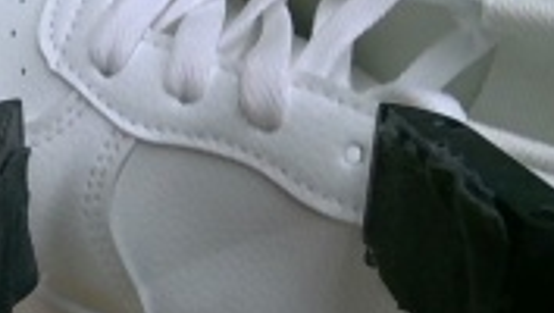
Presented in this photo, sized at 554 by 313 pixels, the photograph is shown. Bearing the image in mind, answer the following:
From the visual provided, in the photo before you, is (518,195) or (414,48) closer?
(518,195)

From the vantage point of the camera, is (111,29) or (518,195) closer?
(518,195)

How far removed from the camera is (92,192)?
130 millimetres

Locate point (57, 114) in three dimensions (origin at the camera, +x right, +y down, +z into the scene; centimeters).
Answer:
(-4.4, -0.8, 13.0)

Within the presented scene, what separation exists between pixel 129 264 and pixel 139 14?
50 millimetres

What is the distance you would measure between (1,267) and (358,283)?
5.9 centimetres

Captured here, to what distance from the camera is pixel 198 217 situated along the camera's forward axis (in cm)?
13.2

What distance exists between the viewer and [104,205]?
13.1 cm

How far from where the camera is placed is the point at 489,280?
79mm

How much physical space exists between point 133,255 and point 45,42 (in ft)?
0.153

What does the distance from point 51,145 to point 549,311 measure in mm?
91

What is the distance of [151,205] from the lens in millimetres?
131

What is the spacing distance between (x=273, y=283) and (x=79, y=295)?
0.041 metres

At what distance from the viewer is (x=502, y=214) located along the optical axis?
0.079m

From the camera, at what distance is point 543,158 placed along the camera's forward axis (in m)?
0.108

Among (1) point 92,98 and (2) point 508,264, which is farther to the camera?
(1) point 92,98

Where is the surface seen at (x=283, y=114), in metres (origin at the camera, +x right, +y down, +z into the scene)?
(0.001, -0.008, 0.126)

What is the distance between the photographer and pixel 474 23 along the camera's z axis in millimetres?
137

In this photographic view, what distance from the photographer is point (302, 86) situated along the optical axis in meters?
0.127

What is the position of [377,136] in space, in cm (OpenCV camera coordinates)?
(1.4, -0.3, 10.3)
